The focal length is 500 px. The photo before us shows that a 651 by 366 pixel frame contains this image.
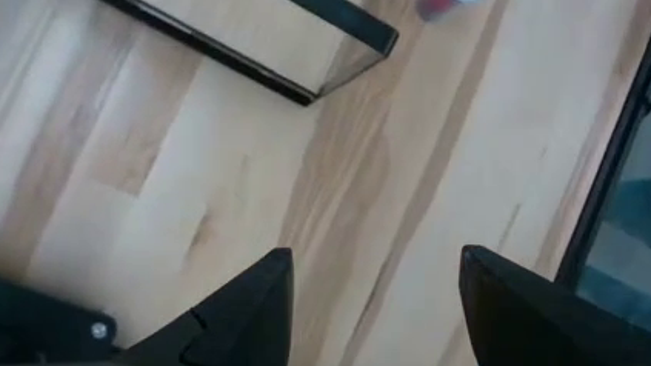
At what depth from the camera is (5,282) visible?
0.301 meters

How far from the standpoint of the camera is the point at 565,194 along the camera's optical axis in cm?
40.3

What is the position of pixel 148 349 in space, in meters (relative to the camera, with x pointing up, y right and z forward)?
(-0.021, -0.023, 0.064)

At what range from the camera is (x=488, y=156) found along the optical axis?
1.271ft

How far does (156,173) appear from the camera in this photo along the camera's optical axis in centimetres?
33.5

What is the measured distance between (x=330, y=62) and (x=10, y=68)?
0.662 feet

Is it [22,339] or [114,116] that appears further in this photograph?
[114,116]

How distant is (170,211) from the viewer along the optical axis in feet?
1.109

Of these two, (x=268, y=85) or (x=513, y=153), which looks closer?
(x=268, y=85)

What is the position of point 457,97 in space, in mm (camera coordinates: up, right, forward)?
(65, 101, 380)

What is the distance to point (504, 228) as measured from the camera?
0.392m

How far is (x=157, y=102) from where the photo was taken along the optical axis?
334 millimetres

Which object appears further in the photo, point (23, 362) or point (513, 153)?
point (513, 153)

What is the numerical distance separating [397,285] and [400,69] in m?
0.161

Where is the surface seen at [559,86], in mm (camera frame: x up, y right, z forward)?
(78, 189, 399)

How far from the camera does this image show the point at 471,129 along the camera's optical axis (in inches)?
15.10

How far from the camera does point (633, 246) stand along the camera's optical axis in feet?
4.521

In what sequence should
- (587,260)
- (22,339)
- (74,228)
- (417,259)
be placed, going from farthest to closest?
(587,260), (417,259), (74,228), (22,339)

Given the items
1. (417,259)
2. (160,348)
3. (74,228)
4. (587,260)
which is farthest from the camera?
(587,260)

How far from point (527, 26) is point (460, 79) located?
7.2 cm

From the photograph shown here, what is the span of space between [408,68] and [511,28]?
0.093 metres

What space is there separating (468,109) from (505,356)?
1.051 feet

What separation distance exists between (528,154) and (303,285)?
0.205m
